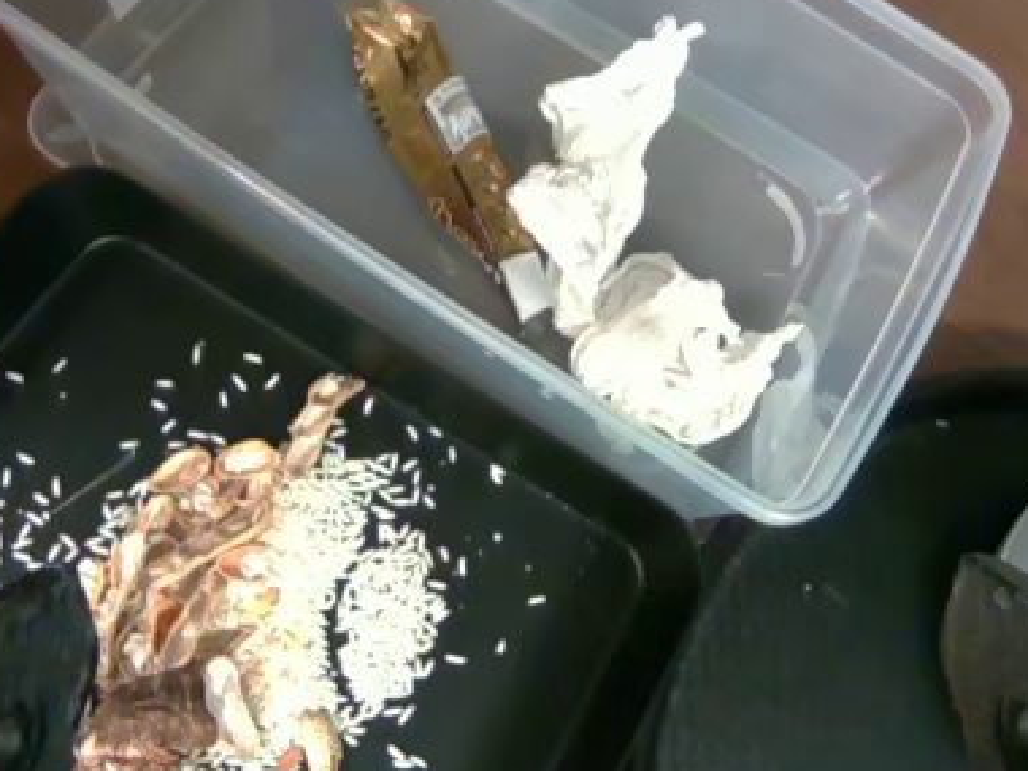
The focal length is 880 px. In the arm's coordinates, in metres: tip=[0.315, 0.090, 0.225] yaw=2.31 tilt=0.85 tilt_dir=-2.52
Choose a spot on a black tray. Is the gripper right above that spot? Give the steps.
Black tray: pixel (101, 285)
Where the gripper would land: (427, 637)
Gap right in the picture ≈ -0.131 m
Gap up in the picture ≈ 0.123 m
Picture right, in the arm's axes = (cos(yaw), sin(yaw)) = (cos(2.31), sin(2.31)) = (-0.674, 0.739)
Picture up, in the arm's axes = (-sin(yaw), cos(yaw)) = (-0.739, -0.674)
Move = gap right · picture right + gap up · picture up = -0.131 · (-0.674, 0.739) + 0.123 · (-0.739, -0.674) = (-0.003, -0.180) m
Target = tip + move = (0.315, 0.090) + (-0.003, -0.180) = (0.312, -0.090) m
Distance to move = √((-0.003)² + (-0.180)²) = 0.180 m
Lined up (within 0.02 m)? 0.180 ≥ 0.02, so no
